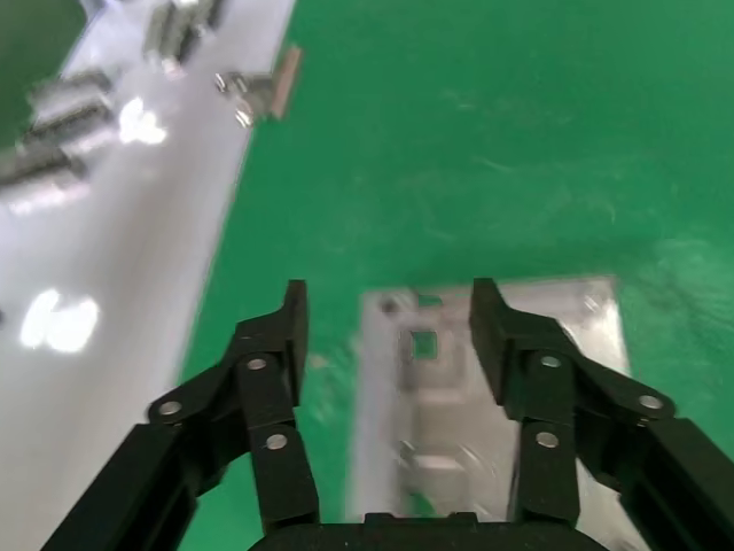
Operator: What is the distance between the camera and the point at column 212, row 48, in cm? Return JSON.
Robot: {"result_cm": 63.2}
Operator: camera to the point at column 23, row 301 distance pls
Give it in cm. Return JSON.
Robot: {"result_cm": 46.4}
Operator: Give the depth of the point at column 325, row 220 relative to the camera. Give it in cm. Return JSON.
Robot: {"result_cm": 30.8}
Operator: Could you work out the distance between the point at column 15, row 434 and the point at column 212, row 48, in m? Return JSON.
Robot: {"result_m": 0.490}
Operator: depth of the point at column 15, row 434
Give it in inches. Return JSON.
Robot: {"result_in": 15.2}
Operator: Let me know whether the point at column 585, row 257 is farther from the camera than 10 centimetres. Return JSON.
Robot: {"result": true}
